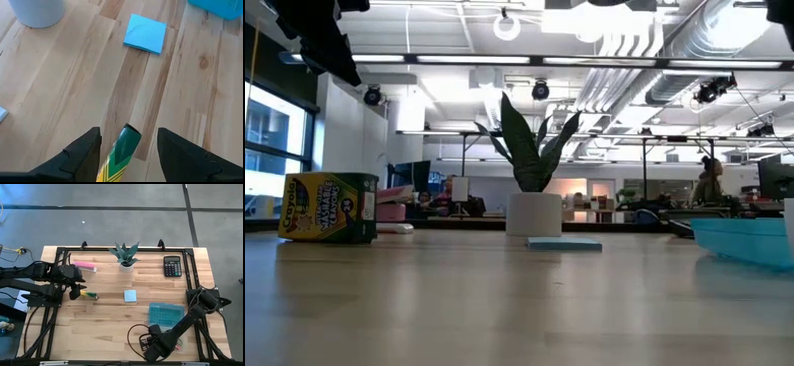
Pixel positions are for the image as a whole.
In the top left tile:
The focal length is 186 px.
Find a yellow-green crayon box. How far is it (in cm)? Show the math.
Location: (117, 166)
Endpoints: (104, 162), (123, 171)
Apparent size = √((123 - 104)² + (171 - 162)²) = 21 px
Physical size ≈ 2.7 cm
Depth = focal length · physical size / apparent size = 186 · 2.7 / 21 = 23.9 cm
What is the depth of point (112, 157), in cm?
23.3
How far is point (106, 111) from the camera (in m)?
0.324
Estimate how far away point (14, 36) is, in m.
0.345
